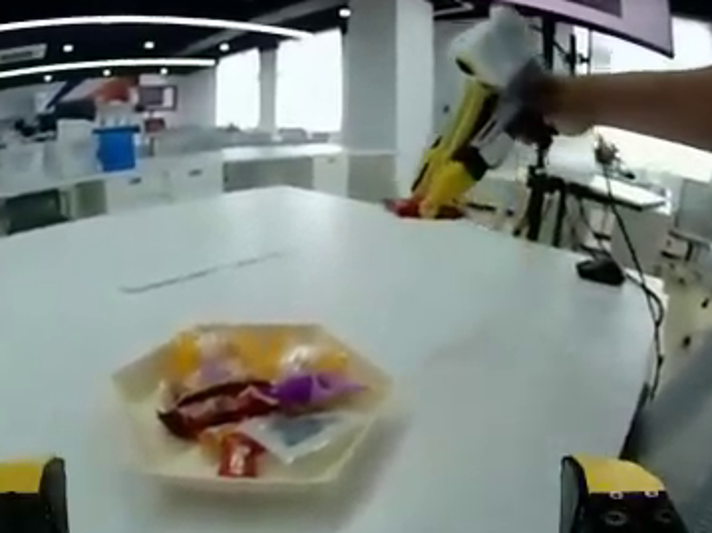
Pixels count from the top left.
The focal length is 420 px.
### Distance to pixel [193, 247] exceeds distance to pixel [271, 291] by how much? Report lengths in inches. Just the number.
7

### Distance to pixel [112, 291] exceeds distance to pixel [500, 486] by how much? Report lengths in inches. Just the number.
11

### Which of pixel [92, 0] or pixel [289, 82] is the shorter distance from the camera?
pixel [92, 0]

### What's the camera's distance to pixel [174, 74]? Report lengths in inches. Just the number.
212

